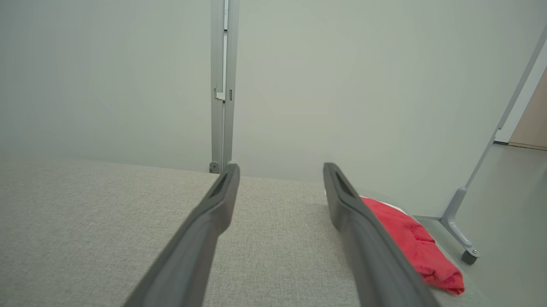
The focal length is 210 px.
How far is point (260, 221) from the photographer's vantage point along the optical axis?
1.051 ft

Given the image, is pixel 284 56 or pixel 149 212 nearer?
pixel 149 212

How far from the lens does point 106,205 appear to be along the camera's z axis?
1.003 feet

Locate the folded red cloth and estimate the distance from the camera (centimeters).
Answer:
[410, 242], 28.2 centimeters

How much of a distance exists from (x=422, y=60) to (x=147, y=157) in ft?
2.687

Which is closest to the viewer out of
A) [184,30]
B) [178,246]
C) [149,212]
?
[178,246]

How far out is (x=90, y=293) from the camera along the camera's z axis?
194mm

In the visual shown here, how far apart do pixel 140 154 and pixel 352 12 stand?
27.65 inches

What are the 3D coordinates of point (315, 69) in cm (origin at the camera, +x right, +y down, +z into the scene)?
(11.2, -21.7, 54.6)

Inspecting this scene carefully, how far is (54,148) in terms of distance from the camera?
63.0 cm

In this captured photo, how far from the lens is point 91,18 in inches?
19.62

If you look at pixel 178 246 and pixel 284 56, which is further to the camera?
pixel 284 56

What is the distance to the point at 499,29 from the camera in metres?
0.486

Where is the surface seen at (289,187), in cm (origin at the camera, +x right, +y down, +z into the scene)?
(3.4, 7.1, 41.7)

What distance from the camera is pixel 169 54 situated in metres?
0.532

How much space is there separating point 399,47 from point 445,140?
1.045 feet

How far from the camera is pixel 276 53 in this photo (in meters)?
0.533

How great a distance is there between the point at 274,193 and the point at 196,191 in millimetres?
139
